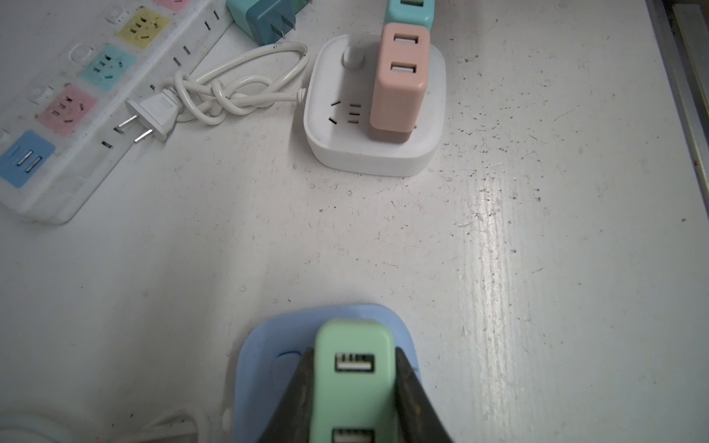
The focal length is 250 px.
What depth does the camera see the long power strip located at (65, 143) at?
approximately 18 cm
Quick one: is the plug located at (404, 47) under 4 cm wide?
yep
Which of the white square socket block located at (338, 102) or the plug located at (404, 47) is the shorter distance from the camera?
the plug
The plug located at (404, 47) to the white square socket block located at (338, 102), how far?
approximately 6 cm
